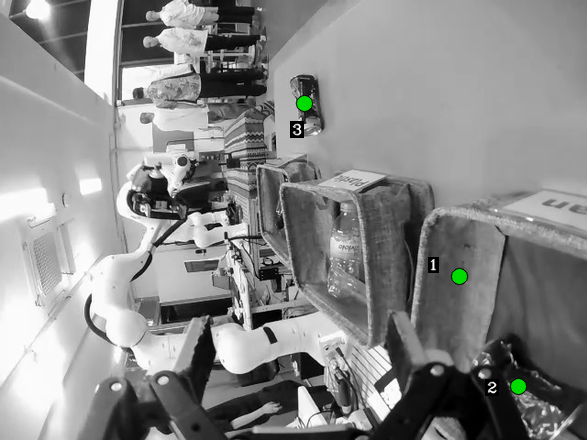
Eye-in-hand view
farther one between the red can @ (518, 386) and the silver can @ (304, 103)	the silver can
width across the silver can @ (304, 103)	5cm
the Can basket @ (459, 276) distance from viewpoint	32cm
